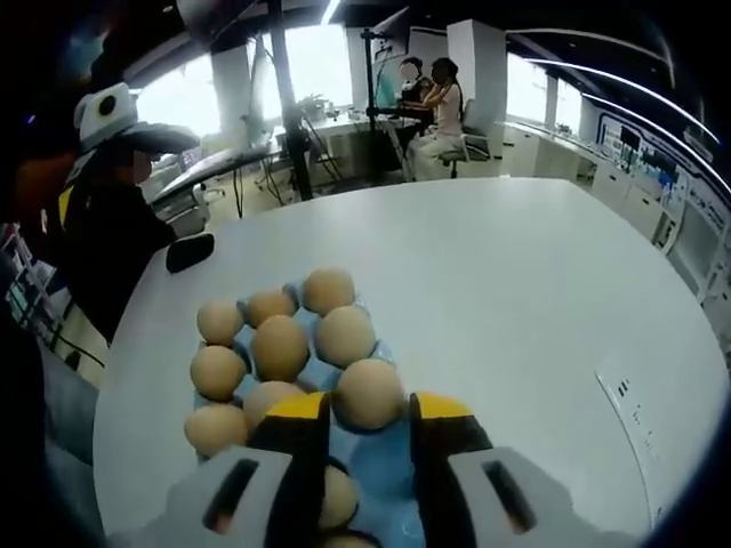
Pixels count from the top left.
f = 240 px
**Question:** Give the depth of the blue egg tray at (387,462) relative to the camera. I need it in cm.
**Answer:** 10.4 cm

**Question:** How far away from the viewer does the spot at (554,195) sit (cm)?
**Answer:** 42.7 cm

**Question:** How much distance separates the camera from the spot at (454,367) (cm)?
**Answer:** 17.0 cm

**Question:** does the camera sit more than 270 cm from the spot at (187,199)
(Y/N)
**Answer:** N

